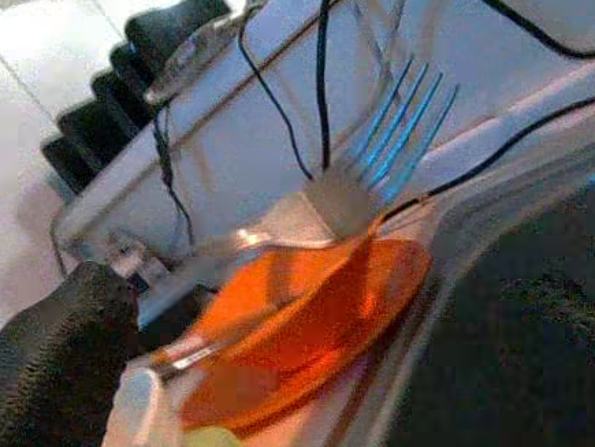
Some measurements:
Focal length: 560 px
- Give me the range from the camera to the surface at x=353, y=0. I need it in m.
- The surface at x=353, y=0 is at a depth of 0.437 meters.
- Estimate the distance from the camera to the surface at x=586, y=17. I need it in m.
- The surface at x=586, y=17 sits 0.393 meters from the camera.
- What's the as-the-crow-flies distance from the surface at x=539, y=328 to the surface at x=431, y=45? I need it in m.
- A string stretched from the surface at x=539, y=328 to the surface at x=431, y=45 would measure 0.398 meters.
- What is the direct line distance between the surface at x=353, y=0 and the surface at x=289, y=429? I need it in m.
- The 3D distance between the surface at x=353, y=0 and the surface at x=289, y=429 comes to 0.321 meters.
- Okay, the surface at x=539, y=328 versus the surface at x=431, y=45: which one's closer to the camera?
- Of the two, the surface at x=539, y=328 and the surface at x=431, y=45, the one nearest the camera is the surface at x=539, y=328.
- Give the depth of the surface at x=199, y=179 relative to the camera. I need it in m.
- From where the picture was taken, the surface at x=199, y=179 is about 0.654 meters away.
- Estimate the distance from the camera to the surface at x=513, y=319. I need it in m.
- In camera coordinates, the surface at x=513, y=319 has a depth of 0.094 meters.
